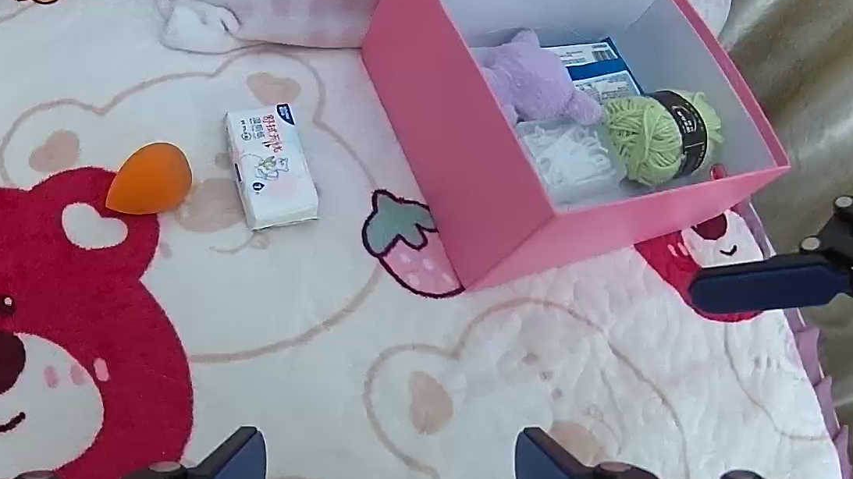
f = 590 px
If someone pokes the right side of the orange sponge from the camera's perspective, does it slide farther or closer with respect to the purple plush?
Answer:
farther
Which is nearer the right edge of the frame, the purple plush or the white tissue pack?
Answer:
the purple plush
If you average the pixel positions of the white packet at [567, 165] and the white tissue pack, is the result to the left or right of the white packet at [567, 165]?
Answer:
left
